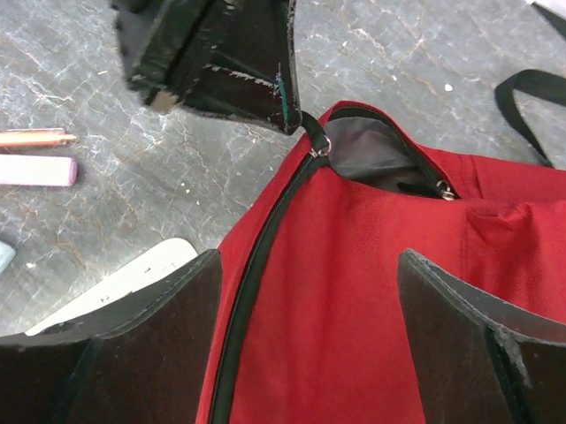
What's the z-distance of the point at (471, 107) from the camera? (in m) 0.361 metres
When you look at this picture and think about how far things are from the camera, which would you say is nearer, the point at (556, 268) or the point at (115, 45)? the point at (556, 268)
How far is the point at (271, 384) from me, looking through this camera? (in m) 0.211 metres
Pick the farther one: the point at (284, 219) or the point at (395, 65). the point at (395, 65)
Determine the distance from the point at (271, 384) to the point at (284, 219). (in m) 0.095 metres
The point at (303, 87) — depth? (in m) 0.359 metres
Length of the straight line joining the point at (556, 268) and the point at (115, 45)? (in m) 0.395 metres
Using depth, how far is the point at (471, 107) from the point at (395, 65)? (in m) 0.085 metres
